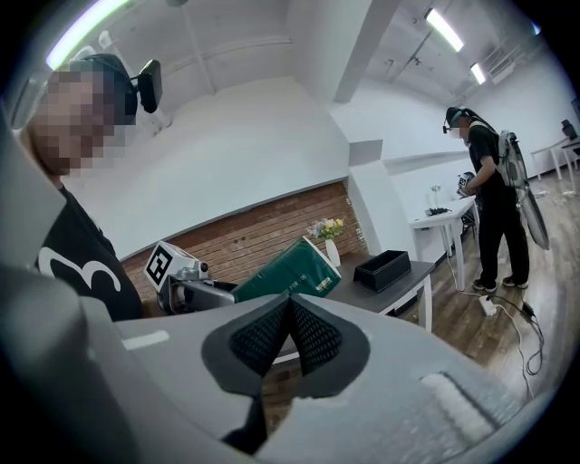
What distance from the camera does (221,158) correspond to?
3.417 ft

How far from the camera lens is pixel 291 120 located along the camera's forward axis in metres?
1.133

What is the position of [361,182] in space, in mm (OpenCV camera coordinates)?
(606, -405, 1067)

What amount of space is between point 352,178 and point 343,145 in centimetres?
29.0

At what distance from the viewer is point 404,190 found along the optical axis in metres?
1.321

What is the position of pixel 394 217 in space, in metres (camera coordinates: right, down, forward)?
(0.937, -0.106, 1.059)

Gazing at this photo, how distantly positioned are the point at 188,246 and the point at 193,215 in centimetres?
32.5

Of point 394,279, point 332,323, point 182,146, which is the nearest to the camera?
point 332,323

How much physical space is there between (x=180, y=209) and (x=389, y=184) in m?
1.870

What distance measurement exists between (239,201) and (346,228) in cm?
96.0

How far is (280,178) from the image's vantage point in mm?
1065

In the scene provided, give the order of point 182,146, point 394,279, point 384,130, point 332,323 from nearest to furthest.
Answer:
point 332,323 → point 394,279 → point 182,146 → point 384,130

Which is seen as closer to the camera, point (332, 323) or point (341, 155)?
point (332, 323)

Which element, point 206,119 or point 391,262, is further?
point 206,119

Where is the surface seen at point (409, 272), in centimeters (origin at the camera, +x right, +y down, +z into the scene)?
(50.3, 18.1, 46.0)

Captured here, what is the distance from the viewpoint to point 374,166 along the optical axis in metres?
1.093

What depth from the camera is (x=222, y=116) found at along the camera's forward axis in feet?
3.571

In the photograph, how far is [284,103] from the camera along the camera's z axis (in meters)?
1.153

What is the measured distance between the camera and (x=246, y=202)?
1.025 m

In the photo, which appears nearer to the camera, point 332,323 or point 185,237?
point 332,323

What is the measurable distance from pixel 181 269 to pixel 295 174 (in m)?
1.062

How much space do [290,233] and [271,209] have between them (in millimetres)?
263

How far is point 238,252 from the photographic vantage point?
3.664 ft
